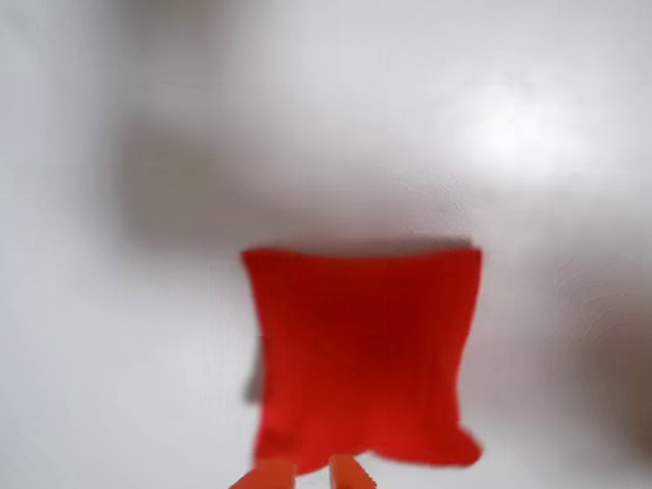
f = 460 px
Query: I want to know how far the red bag located at x=362, y=351 is from the camera.
Result: It's roughly 189 millimetres from the lens.
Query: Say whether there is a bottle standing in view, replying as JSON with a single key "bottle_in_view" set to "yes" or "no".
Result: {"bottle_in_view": "no"}
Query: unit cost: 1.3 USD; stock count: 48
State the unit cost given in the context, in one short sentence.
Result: The unit cost is 1.3 USD.
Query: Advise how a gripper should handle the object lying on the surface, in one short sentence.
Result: Pinch the soft red fabric item gently near its middle and lift it straight up.
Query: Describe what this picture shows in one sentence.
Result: A red, roughly square cloth item that looks like a small beanbag or cushion lies on a pale, shiny surface, with two orange-red gripper tips at the bottom edge and soft shadows around it.
